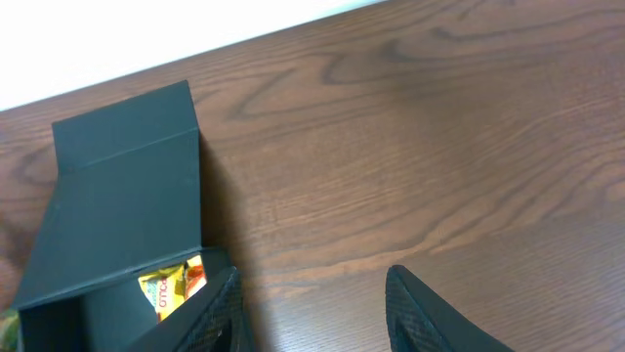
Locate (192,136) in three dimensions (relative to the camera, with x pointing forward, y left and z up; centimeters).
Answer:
(42.1, 15.5, 5.1)

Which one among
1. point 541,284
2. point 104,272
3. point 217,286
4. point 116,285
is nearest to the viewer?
point 217,286

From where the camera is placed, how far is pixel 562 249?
1.225 ft

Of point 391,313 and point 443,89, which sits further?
point 443,89

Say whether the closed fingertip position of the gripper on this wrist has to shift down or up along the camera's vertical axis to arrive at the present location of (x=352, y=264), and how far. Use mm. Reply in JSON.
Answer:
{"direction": "down", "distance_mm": 74}

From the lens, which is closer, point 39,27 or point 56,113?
point 39,27

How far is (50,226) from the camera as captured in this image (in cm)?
37.2

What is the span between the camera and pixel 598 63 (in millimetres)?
419

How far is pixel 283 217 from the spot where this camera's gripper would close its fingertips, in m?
0.309

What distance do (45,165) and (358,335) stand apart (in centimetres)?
47.2

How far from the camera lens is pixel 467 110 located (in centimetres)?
41.6

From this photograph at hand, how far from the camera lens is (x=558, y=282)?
367mm

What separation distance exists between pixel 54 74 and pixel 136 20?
6.10 inches

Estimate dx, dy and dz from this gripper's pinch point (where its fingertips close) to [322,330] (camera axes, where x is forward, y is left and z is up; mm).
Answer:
(276, -16, -148)

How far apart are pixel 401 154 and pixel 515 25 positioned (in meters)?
0.249

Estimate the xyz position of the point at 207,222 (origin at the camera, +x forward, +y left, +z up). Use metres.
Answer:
(0.405, 0.131, -0.061)

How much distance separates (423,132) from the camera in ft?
1.357

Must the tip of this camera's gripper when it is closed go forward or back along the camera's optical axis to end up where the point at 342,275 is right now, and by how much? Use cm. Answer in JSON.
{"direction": "forward", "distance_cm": 28.8}

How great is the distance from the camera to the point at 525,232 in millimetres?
380

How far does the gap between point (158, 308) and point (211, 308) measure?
1.107 ft

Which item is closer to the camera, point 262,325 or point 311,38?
point 262,325

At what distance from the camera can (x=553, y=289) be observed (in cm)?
36.5

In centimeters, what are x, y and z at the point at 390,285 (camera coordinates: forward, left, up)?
(9.1, -2.3, -3.2)

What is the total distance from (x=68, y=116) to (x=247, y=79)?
0.858 ft

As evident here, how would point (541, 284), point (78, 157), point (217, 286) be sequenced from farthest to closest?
1. point (78, 157)
2. point (541, 284)
3. point (217, 286)

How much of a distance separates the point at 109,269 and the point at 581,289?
520 millimetres

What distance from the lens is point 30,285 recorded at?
326 mm
